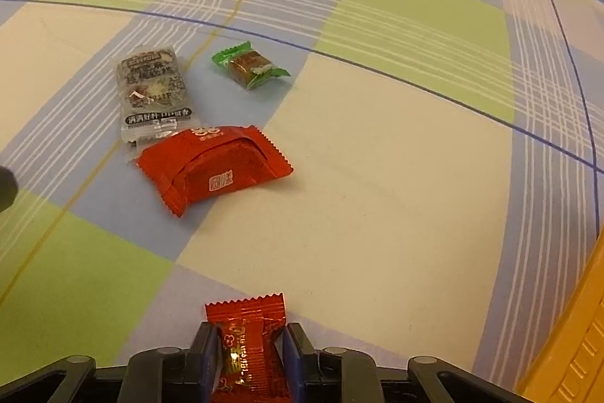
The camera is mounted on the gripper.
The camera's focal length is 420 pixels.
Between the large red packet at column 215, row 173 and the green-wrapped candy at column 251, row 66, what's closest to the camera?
the large red packet

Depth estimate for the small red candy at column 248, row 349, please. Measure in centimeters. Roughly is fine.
14 centimeters

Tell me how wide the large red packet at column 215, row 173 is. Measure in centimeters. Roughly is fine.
3 centimeters

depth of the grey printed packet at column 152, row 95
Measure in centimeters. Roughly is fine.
22 centimeters

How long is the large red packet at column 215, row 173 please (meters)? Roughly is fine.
0.07 meters

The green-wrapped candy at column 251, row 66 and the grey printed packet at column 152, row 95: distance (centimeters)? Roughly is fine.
6 centimeters

